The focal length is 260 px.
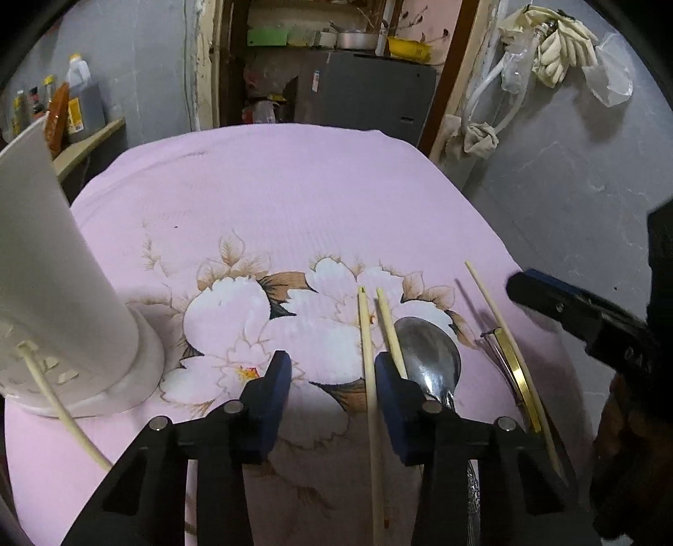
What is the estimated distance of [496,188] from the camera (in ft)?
2.116

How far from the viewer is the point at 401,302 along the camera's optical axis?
0.164 metres

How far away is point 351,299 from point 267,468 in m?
0.105

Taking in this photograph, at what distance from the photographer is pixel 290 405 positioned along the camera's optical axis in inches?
4.37

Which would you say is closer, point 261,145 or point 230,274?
point 230,274

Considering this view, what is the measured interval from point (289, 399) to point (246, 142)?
27.7 centimetres

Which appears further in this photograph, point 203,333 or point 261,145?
point 261,145

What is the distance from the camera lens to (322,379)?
12.2 cm

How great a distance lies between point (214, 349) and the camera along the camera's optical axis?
0.124 metres

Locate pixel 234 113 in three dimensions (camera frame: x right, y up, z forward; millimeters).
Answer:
(-520, 950, 1051)

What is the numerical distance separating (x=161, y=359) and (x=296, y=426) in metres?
0.080

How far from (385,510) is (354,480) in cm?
2.2

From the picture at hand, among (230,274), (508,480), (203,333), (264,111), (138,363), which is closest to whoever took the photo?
(508,480)

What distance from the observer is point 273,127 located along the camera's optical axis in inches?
11.43

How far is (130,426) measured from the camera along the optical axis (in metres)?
0.089

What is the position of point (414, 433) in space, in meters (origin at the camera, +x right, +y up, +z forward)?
(0.025, -0.044, 0.069)

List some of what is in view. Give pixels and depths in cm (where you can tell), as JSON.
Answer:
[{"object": "metal spoon", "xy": [433, 360], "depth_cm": 13.6}, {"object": "grey cabinet", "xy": [361, 92], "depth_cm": 78.3}, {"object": "grey wall", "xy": [567, 167]}, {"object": "chopstick", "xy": [65, 418]}, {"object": "white utensil holder", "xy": [50, 294]}, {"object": "pink flowered cloth", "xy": [274, 201], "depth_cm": 20.0}]

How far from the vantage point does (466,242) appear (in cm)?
21.9
